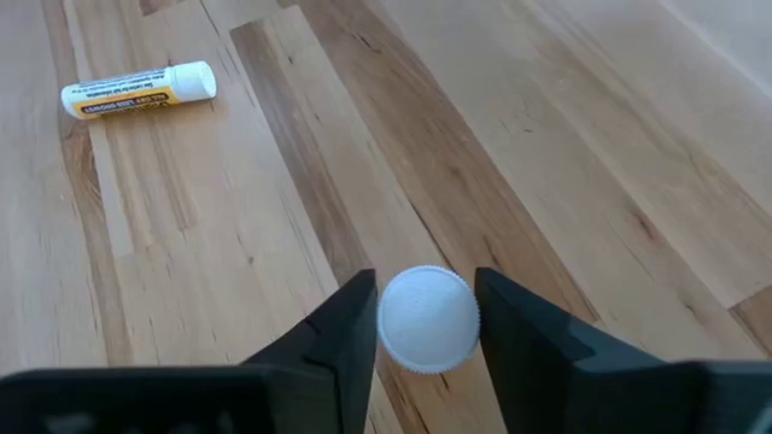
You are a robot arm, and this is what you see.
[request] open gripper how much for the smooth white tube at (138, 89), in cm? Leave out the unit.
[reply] 1.7
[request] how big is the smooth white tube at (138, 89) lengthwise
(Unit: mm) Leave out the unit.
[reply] 77
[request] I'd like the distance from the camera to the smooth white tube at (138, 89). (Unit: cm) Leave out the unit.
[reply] 19.5
